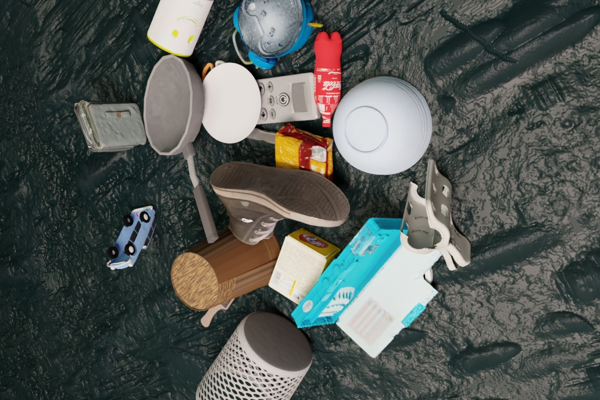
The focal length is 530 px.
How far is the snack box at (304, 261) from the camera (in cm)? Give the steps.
Edges: (318, 236), (279, 293)
True size ≈ 11.8 cm
Size in the image = √((318 - 279)² + (293 - 236)²) = 69 px
Distance = focal length × true size / size in the image = 530 × 11.8 / 69 = 90.6 cm
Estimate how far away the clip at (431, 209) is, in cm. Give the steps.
Edges: (429, 159), (463, 266)
True size ≈ 15.9 cm
Size in the image = √((463 - 429)² + (266 - 159)²) = 112 px
Distance = focal length × true size / size in the image = 530 × 15.9 / 112 = 75.2 cm
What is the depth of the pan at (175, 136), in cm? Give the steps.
Edges: (189, 62), (207, 241)
True size ≈ 31.4 cm
Size in the image = √((207 - 189)² + (241 - 62)²) = 180 px
Distance = focal length × true size / size in the image = 530 × 31.4 / 180 = 92.5 cm
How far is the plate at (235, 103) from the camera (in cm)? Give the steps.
Edges: (231, 62), (231, 143)
True size ≈ 14.0 cm
Size in the image = 143 - 62 = 81 px
Distance = focal length × true size / size in the image = 530 × 14.0 / 81 = 91.6 cm
